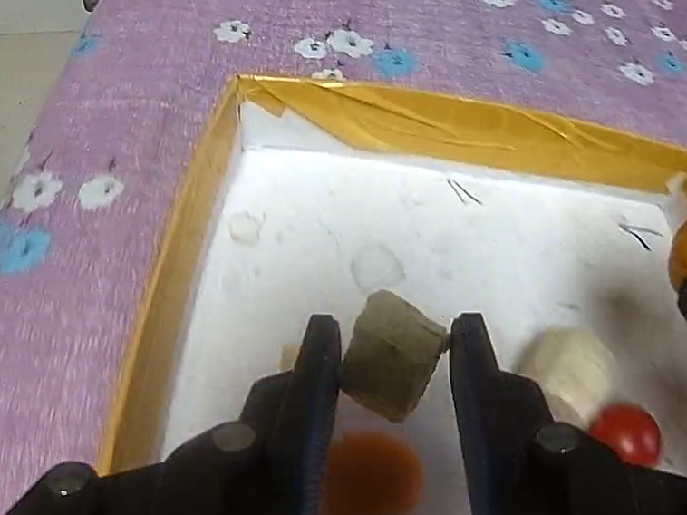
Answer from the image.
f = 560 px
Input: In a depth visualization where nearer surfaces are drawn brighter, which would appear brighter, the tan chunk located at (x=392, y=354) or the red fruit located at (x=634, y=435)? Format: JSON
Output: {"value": "the tan chunk"}
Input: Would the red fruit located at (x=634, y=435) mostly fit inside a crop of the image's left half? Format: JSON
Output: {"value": "no"}
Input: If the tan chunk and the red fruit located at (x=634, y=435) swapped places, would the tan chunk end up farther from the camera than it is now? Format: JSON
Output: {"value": "yes"}
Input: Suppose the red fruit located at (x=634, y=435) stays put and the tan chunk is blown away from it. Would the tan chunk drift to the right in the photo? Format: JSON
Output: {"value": "no"}
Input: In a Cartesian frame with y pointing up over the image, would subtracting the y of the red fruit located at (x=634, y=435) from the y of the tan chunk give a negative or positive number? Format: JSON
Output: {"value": "positive"}
